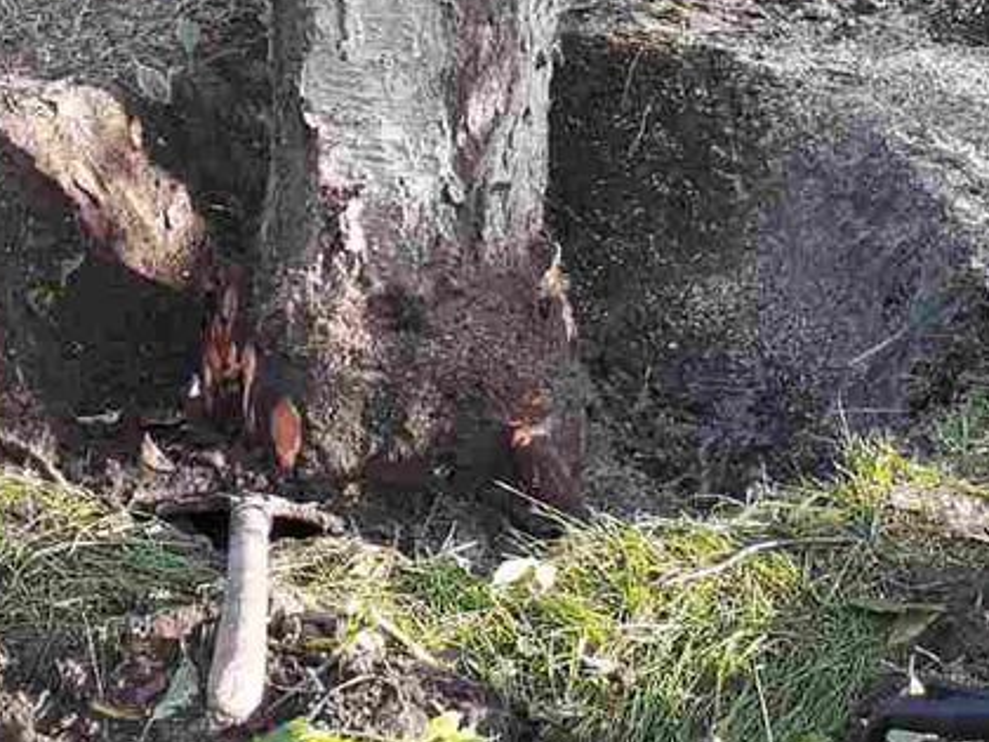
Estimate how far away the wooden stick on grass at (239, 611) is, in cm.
209.6
